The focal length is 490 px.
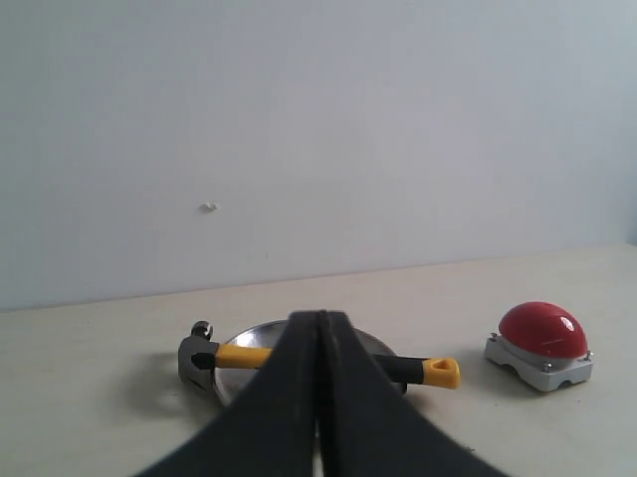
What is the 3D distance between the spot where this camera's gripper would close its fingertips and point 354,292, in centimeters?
62.1

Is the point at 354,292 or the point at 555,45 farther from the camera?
the point at 555,45

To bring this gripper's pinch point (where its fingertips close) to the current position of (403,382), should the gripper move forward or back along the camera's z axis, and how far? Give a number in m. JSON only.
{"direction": "forward", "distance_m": 0.357}

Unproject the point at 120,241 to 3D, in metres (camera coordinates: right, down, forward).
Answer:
(-0.255, 0.033, 0.642)

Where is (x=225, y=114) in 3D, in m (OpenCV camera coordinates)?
(-0.119, -0.133, 0.640)

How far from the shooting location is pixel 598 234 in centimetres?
101.7

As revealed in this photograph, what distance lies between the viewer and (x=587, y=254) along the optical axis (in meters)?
0.979

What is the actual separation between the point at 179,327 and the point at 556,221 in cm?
73.5

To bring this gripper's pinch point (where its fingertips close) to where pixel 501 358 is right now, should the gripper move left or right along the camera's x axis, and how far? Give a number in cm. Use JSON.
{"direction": "right", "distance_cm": 20.4}

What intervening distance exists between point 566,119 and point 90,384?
33.15 inches

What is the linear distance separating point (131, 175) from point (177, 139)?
0.073 m

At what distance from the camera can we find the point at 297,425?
2.77 inches

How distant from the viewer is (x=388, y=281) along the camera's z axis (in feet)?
2.569

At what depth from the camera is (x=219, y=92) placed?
24.73 inches

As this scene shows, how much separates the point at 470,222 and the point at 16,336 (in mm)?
697

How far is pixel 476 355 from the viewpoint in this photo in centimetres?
58.3

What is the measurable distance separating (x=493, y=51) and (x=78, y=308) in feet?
2.311

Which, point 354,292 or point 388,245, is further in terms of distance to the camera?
point 388,245

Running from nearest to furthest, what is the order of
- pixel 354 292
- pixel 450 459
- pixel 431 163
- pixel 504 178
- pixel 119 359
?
pixel 450 459 < pixel 119 359 < pixel 354 292 < pixel 431 163 < pixel 504 178

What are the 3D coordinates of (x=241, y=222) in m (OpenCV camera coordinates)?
(-0.108, 0.008, 0.699)

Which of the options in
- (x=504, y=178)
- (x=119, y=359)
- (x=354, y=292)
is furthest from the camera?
(x=504, y=178)

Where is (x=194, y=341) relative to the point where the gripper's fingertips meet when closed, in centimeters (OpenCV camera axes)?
(-12.5, 9.5, 37.9)

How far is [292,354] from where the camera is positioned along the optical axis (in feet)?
0.305

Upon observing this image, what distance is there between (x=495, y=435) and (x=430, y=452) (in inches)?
17.66

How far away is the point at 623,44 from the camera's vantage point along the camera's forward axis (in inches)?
34.16

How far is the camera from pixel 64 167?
588mm

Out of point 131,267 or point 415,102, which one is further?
point 415,102
